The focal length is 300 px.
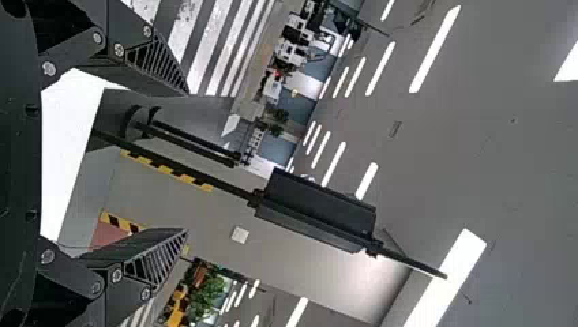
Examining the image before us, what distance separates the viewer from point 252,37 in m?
5.317

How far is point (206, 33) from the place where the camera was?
3039 millimetres

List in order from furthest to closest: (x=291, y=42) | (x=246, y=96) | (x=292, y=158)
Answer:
1. (x=292, y=158)
2. (x=291, y=42)
3. (x=246, y=96)

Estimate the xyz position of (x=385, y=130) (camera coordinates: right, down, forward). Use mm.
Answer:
(1490, -498, 4608)

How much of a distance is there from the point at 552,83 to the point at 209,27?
9.750ft

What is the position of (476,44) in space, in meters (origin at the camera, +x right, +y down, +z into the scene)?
(1.978, -1.250, 3.099)

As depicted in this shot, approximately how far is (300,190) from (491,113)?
1856 millimetres

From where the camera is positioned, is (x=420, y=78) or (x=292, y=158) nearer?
(x=420, y=78)

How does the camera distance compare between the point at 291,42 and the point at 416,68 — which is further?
the point at 291,42

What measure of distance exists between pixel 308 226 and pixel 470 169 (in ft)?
5.127

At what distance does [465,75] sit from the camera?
3.056m

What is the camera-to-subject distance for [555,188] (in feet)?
5.556

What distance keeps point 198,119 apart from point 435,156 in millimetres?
3034

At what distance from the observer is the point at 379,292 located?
2626 mm

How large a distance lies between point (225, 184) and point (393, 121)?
3435mm

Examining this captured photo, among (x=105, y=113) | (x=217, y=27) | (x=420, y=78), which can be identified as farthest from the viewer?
(x=420, y=78)

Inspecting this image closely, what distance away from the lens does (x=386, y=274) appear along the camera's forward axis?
2.598 metres

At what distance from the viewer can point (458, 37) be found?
355.2 cm

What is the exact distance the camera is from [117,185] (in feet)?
7.858

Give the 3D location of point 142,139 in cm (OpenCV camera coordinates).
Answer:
(-126.0, -19.1, 251.7)

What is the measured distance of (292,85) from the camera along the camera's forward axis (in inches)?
419.93

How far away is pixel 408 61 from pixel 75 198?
190.47 inches

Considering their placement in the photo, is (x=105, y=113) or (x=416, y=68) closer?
(x=105, y=113)
